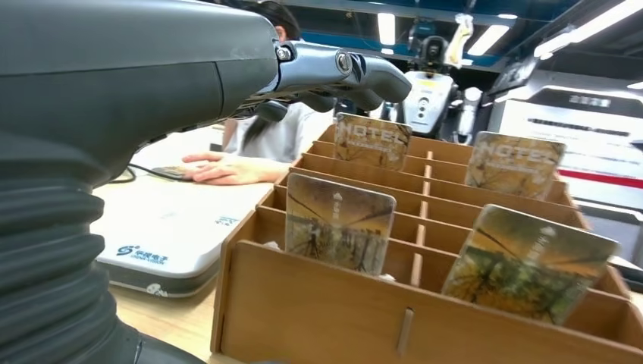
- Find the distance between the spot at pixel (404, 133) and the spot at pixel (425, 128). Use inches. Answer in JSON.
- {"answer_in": 73.8}
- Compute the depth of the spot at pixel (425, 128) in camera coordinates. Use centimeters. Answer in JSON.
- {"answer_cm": 199.7}
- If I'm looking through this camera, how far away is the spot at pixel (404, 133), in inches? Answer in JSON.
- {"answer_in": 9.3}
